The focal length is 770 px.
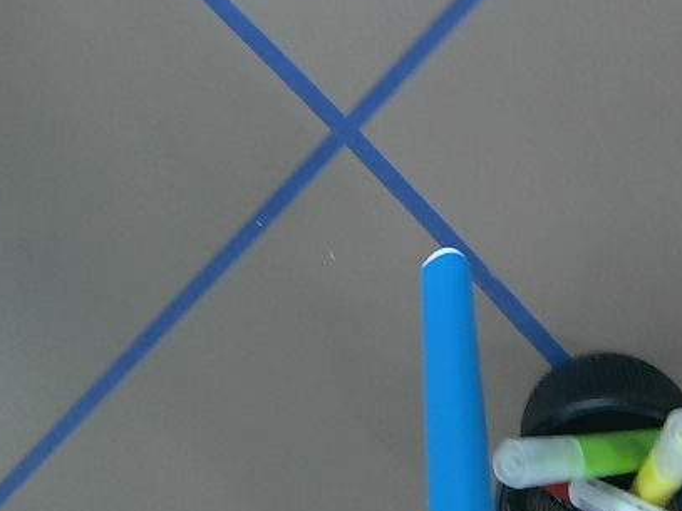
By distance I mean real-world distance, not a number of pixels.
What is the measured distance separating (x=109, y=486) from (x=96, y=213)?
0.154 m

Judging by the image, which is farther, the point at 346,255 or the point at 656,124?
the point at 346,255

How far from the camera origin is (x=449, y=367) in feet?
0.648

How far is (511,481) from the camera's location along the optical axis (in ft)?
0.931

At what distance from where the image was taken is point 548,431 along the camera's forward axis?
0.314m

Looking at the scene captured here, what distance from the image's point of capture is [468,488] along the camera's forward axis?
0.570 ft

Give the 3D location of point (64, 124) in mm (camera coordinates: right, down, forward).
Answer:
(-152, -73, 440)

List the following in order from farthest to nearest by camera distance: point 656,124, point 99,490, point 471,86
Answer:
point 99,490 > point 471,86 > point 656,124

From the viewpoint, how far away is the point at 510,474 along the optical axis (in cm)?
28.3

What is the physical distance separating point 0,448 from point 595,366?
342 millimetres

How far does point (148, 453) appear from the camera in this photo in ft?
1.452

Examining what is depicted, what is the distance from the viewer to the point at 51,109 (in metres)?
0.441

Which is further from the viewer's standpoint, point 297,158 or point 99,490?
point 99,490

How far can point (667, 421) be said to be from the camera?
0.857 ft

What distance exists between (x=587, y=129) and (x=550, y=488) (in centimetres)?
16.8

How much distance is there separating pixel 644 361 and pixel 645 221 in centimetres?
6.7

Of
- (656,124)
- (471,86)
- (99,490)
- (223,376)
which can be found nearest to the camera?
(656,124)

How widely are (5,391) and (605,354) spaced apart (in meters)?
0.337

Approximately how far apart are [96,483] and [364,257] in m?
0.206

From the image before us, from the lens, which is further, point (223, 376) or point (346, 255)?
point (223, 376)

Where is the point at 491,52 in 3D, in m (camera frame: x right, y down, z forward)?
(0.073, -0.099, 0.369)

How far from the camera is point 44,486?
1.521 ft

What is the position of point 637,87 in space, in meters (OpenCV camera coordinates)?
(0.139, -0.079, 0.352)
